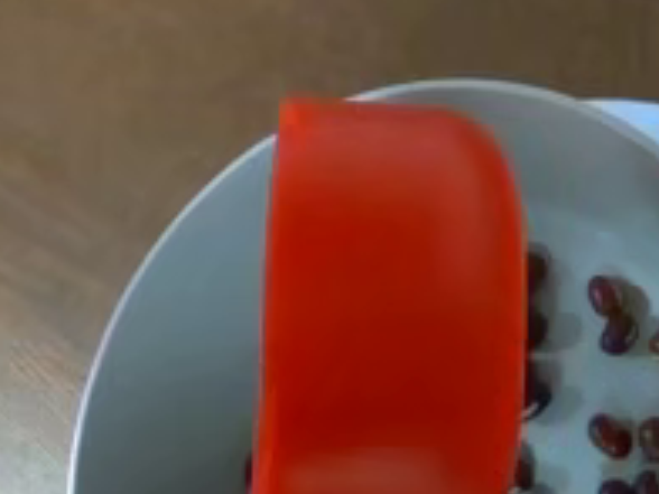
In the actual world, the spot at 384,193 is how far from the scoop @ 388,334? around 1.4 centimetres
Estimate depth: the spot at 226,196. around 19.2 centimetres
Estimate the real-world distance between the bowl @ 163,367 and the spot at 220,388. around 1.3 centimetres
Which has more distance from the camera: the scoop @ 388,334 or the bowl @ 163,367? the bowl
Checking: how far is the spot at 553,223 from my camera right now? around 19.4 centimetres
